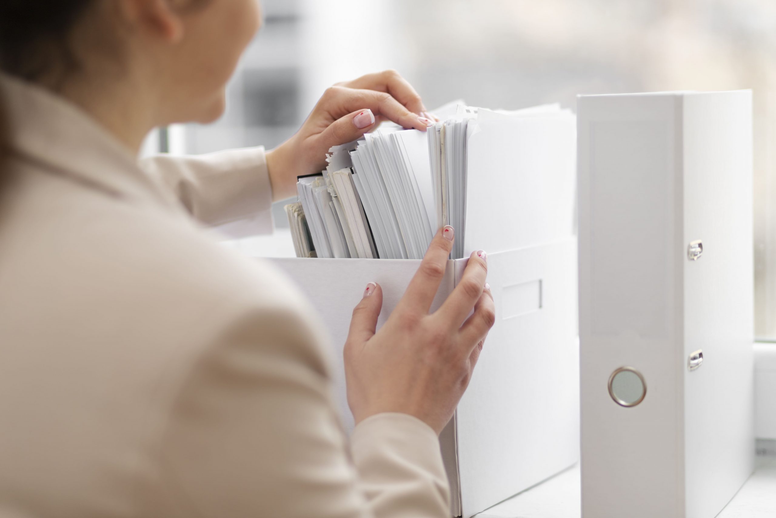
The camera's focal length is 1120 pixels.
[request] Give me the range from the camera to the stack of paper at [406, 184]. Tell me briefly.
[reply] Its depth is about 86.3 cm.
